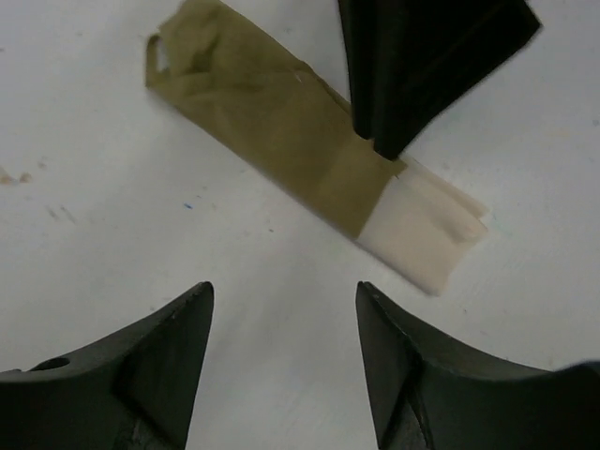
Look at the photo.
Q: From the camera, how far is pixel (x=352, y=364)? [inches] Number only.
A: 10.6
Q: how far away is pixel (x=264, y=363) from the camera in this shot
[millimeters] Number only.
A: 264
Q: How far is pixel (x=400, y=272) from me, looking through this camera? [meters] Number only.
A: 0.278
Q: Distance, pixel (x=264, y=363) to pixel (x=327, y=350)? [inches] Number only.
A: 1.8
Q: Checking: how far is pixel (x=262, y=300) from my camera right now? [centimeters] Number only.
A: 26.8
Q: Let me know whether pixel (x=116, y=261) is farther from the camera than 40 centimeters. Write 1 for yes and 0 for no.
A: 0
